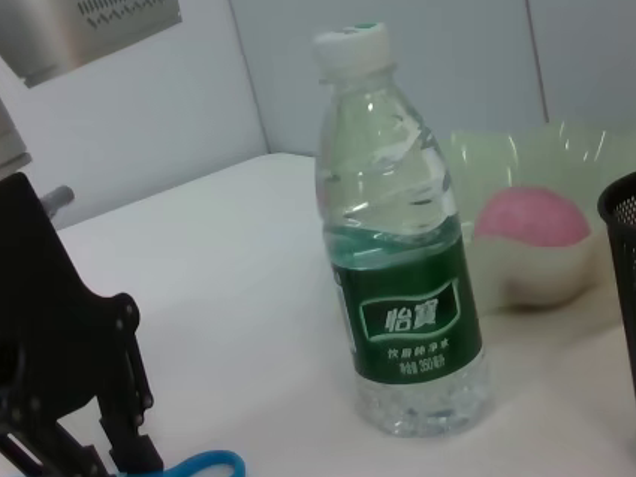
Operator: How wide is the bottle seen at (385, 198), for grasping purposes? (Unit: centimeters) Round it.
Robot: 6
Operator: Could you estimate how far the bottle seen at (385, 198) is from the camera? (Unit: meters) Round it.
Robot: 0.37
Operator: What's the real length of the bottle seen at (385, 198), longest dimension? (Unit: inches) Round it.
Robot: 7
